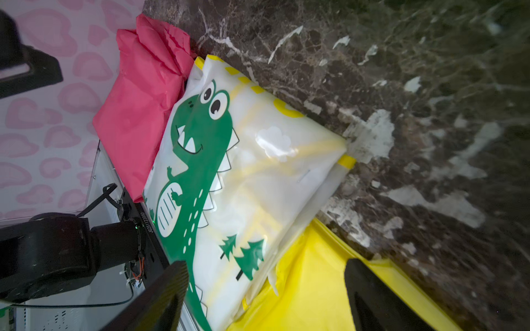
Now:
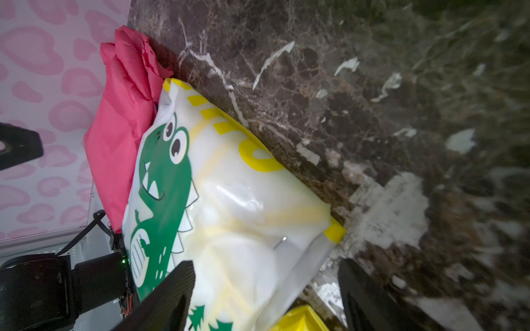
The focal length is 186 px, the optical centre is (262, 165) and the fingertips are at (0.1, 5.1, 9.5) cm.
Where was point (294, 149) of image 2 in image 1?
[302, 105]
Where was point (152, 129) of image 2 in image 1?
[183, 100]
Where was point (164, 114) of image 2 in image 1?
[194, 87]
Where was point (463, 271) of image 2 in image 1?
[414, 166]
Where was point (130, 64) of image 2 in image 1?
[156, 46]
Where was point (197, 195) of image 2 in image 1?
[238, 140]
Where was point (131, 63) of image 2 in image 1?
[157, 45]
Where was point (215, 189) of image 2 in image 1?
[253, 134]
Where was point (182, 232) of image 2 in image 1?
[222, 172]
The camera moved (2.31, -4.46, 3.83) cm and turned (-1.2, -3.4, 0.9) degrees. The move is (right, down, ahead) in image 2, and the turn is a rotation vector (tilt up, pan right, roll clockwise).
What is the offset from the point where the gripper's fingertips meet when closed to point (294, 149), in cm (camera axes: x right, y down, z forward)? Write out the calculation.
Same point in image 1: (302, 105)
Lens distortion: small
Corrected for the turn = (302, 105) rotated by (1.2, 3.4, -0.9) degrees = (313, 99)
Disparity in y = 99 - 149 = -50 px
Pixels from centre = 99 - 165 = -66 px
Depth = (focal length * move down - pixels from centre * move ahead) / disparity = (186 * (-4.46) - (-66) * 3.83) / (-50) = (-829.56 - (-252.78)) / (-50) = -576.78 / (-50) = 11.5 cm
Right of the camera = (x - centre x) * depth / focal length = (294 - 262) * 11.5 / 186 = 2.0 cm
Down from the camera = (y - centre y) * depth / focal length = (149 - 165) * 11.5 / 186 = -1.0 cm
From the fingertips = (right, down, depth) - fingertips = (2.0, -1.0, 11.5) - (0.1, 5.1, 9.5) = (1.9, -6.1, 2.0) cm
Would closing now pinch that exact spot? no
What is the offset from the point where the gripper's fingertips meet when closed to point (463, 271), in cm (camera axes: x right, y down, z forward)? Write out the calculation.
Same point in image 1: (414, 166)
Lens distortion: small
Corrected for the turn = (414, 166) rotated by (1.2, 3.4, -0.9) degrees = (433, 159)
Disparity in y = 159 - 271 = -112 px
Pixels from centre = 159 - 165 = -6 px
Depth = (focal length * move down - pixels from centre * move ahead) / disparity = (186 * (-4.46) - (-6) * 3.83) / (-112) = (-829.56 - (-22.98)) / (-112) = -806.58 / (-112) = 7.2 cm
Right of the camera ≈ 7.8 cm
Down from the camera ≈ 3.8 cm
From the fingertips = (right, down, depth) - fingertips = (7.8, 3.8, 7.2) - (0.1, 5.1, 9.5) = (7.7, -1.3, -2.3) cm
Would closing now pinch that exact spot? no
